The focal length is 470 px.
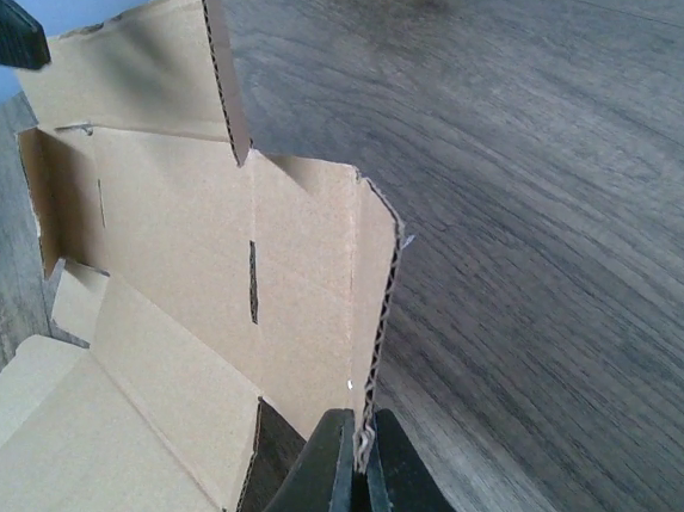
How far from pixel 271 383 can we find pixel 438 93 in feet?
0.791

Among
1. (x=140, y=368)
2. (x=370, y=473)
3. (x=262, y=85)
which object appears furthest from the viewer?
(x=262, y=85)

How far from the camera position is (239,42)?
0.448 metres

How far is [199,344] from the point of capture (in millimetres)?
202

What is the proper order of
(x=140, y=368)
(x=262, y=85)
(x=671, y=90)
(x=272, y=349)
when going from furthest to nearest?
1. (x=262, y=85)
2. (x=671, y=90)
3. (x=140, y=368)
4. (x=272, y=349)

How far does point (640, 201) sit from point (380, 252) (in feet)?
0.616

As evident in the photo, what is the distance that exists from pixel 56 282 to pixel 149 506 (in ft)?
0.688

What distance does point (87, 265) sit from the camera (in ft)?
0.937

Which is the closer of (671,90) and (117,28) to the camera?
(117,28)

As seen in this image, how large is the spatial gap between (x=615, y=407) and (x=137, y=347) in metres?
0.226

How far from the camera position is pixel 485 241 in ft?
0.814

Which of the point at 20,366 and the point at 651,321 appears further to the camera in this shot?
the point at 20,366

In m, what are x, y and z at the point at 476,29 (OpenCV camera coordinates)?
(0.100, -0.168, 0.346)

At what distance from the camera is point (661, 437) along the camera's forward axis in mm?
176

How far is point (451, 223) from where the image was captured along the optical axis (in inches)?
10.28

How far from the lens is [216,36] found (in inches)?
5.56

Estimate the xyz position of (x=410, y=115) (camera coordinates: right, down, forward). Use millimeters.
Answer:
(46, -96, 319)

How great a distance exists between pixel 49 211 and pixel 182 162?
0.159m

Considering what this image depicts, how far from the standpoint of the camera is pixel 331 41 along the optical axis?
39.8 cm

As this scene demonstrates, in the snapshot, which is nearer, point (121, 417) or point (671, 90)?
point (121, 417)

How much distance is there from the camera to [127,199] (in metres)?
0.226

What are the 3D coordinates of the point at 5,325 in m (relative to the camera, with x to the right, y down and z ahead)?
(-0.245, 0.050, 0.338)

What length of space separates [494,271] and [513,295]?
16 mm
